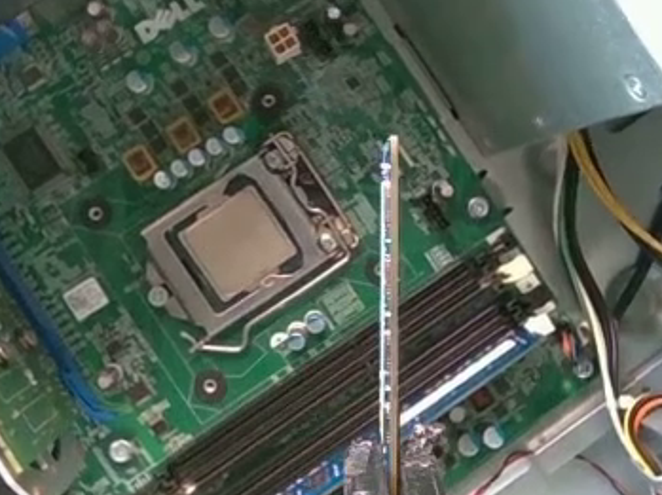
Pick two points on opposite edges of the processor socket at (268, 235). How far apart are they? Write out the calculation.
Actual span ≈ 7.2 cm
Edges: (167, 307), (329, 192)
Span in the image = √((329 - 167)² + (307 - 192)²) = 199 px
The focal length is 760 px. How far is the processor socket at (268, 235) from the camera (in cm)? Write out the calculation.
Distance from the camera = focal length × actual span / span in the image = 760 × 7.2 / 199 = 27.5 cm
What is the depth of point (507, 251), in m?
0.273
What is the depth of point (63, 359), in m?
0.261
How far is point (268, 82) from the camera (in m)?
0.280
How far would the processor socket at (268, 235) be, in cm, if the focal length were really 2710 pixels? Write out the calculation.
Distance from the camera = focal length × actual span / span in the image = 2710 × 7.2 / 199 = 98.1 cm
